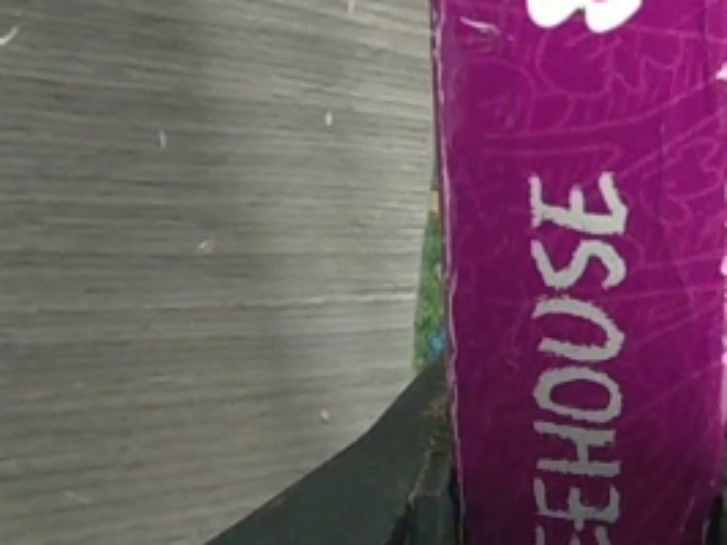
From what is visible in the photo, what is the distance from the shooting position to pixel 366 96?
28.8cm

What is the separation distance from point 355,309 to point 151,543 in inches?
2.77

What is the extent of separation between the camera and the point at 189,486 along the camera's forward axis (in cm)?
27.0

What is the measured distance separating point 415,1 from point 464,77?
0.218 metres

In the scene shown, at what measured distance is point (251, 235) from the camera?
0.893ft

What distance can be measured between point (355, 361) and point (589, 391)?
206mm

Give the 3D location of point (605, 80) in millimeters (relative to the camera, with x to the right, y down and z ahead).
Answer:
(17, -13, 80)

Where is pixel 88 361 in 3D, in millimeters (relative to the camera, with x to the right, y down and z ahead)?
(-53, 17, 251)

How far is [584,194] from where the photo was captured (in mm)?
84

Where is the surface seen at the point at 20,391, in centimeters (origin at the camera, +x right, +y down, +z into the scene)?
(-6.3, 2.2, 24.3)

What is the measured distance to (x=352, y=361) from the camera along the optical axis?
295 millimetres

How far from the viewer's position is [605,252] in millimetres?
86

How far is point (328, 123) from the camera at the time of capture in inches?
11.08

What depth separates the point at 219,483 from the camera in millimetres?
275

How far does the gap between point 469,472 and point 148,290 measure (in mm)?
169

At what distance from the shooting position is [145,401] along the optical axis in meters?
0.260

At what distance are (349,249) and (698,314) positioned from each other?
206 millimetres
